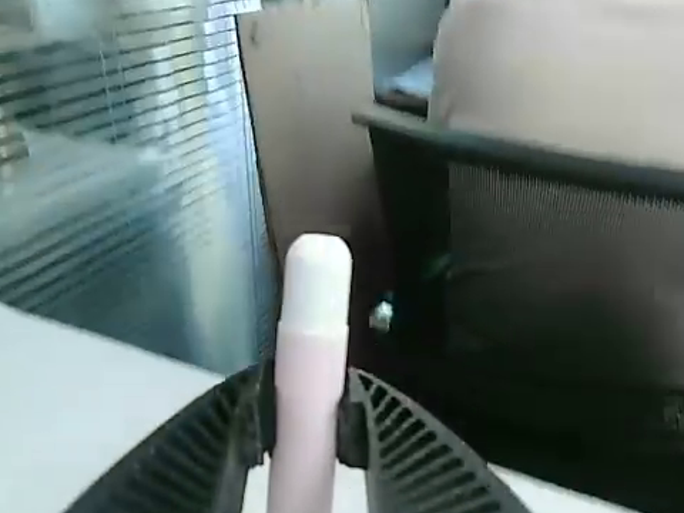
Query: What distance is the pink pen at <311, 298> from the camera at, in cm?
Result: 13.0
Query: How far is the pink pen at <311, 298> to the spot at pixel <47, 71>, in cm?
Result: 78.1
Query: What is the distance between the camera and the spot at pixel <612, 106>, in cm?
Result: 57.5
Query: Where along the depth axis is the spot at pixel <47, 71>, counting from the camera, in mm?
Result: 789
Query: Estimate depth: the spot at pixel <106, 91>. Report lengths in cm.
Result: 86.5
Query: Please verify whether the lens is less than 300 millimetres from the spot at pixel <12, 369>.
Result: No
